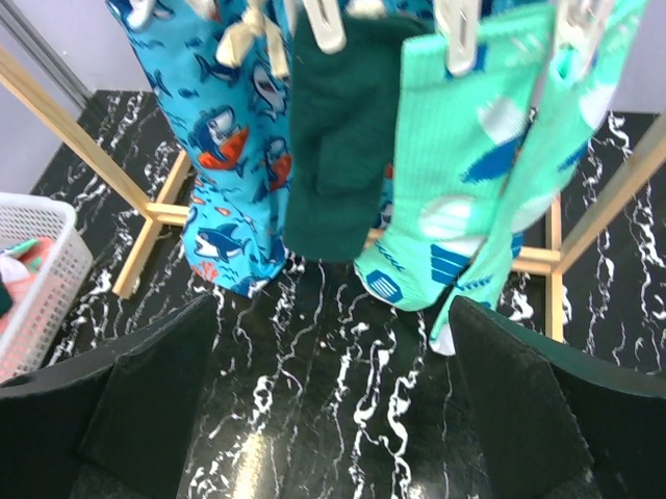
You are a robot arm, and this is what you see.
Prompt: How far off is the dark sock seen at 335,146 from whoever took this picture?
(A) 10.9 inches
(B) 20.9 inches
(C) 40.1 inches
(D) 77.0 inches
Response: A

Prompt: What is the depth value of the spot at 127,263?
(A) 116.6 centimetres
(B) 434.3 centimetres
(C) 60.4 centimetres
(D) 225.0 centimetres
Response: C

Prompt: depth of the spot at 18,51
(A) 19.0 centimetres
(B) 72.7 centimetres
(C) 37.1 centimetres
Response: B

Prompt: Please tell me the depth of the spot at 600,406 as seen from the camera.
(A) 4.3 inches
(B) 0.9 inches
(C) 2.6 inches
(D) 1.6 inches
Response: C

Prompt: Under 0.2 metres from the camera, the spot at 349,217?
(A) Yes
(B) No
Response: B

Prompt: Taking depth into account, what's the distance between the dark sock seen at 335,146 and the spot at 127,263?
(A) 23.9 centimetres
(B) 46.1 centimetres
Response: B

